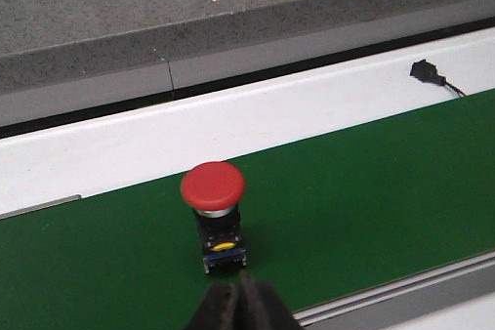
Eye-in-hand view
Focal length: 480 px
**Question:** Horizontally in the photo, is the path from the red button to the small black plug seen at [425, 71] to the right or to the left?
**Answer:** right

**Question:** At a 1.8 cm opening, is the red button narrow enough for the gripper fingers? Write 1 for yes and 0 for no.
**Answer:** 0

**Question:** To be placed on the red button, does the small black plug have to go down or up in the frame?
**Answer:** down

**Question:** Using the red button as the baseline, is the small black plug farther from the camera or closer to it?
**Answer:** farther

